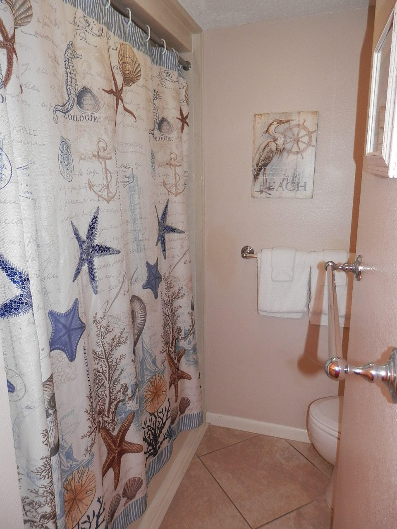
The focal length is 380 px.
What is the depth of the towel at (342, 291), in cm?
189.4
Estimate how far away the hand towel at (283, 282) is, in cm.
196.8
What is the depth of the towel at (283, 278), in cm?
196.8
